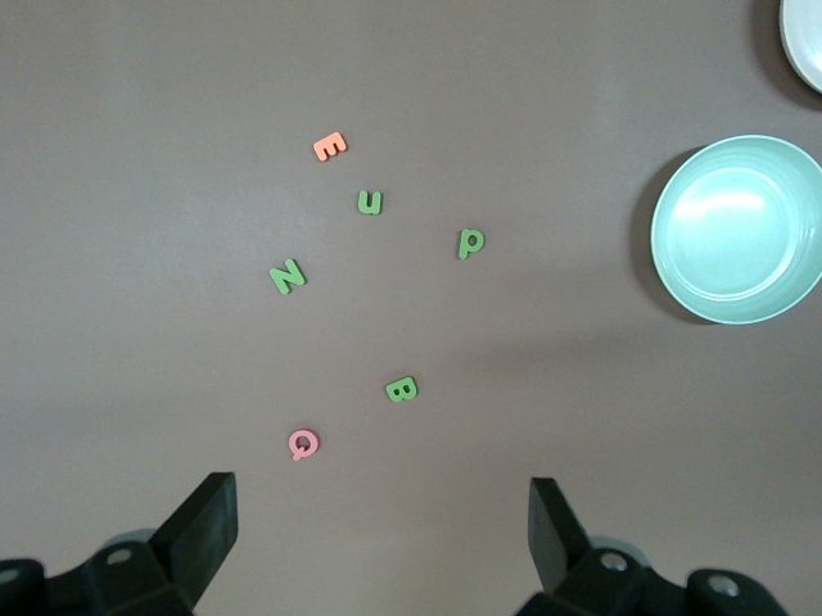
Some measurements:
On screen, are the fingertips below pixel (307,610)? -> No.
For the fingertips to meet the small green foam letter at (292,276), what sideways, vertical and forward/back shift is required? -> Left 0.126 m / up 0.069 m / forward 0.392 m.
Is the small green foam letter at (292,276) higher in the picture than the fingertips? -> Yes.
